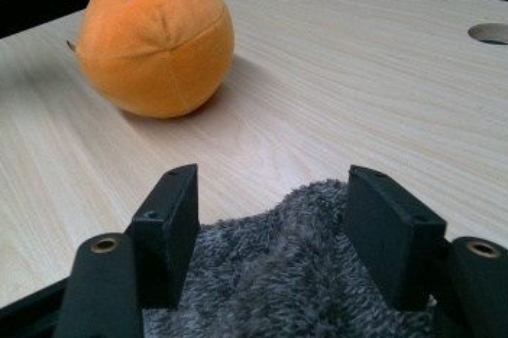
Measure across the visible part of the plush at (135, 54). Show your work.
Real size ≈ 11.7 cm
Endpoints: (75, 54), (232, 54)
Apparent size = 232 - 75 = 157 px
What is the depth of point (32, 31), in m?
0.505
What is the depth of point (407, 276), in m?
0.068
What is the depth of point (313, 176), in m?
0.210
